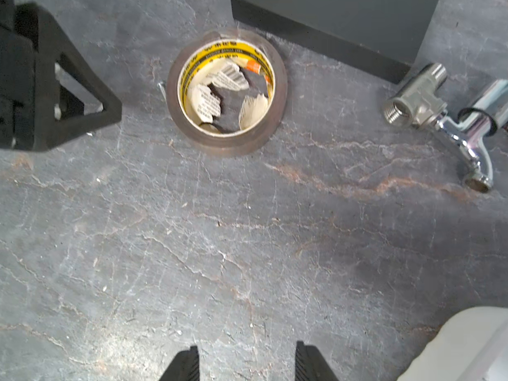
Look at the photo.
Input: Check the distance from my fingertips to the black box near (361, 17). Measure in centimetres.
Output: Something like 25.6 centimetres.
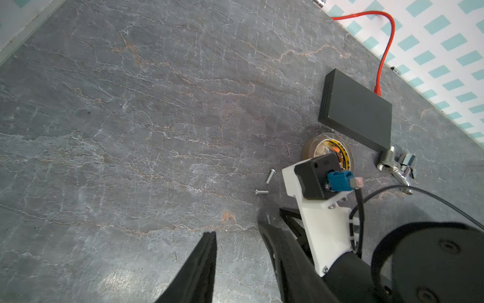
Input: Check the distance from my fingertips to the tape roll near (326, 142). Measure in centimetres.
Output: Something like 25.8 centimetres.
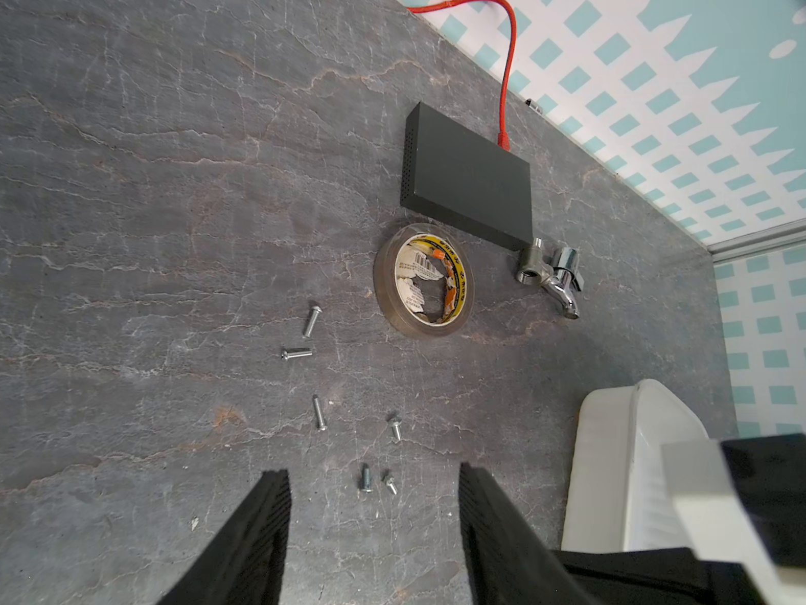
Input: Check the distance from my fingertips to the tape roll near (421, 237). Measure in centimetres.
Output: Something like 24.7 centimetres.
